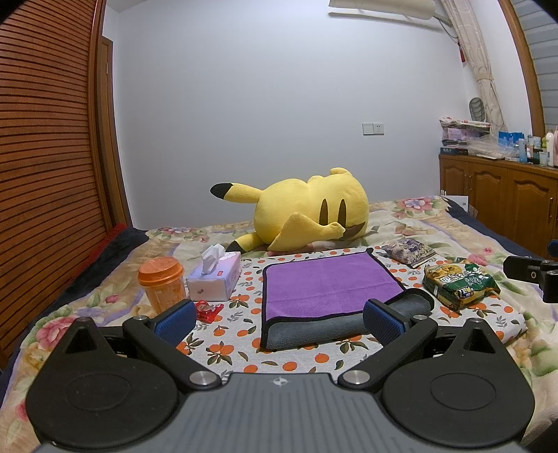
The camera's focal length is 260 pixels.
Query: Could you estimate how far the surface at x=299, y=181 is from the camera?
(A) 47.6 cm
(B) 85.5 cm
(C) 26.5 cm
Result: (B)
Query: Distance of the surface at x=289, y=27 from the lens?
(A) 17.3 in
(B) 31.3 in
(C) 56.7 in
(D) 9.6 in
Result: (C)
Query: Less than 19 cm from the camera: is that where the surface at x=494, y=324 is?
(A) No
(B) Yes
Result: (A)
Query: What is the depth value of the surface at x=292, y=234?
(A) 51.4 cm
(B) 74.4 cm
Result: (B)
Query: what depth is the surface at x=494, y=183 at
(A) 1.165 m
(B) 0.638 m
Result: (A)
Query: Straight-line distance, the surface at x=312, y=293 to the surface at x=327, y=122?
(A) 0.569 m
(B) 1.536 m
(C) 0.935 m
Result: (B)
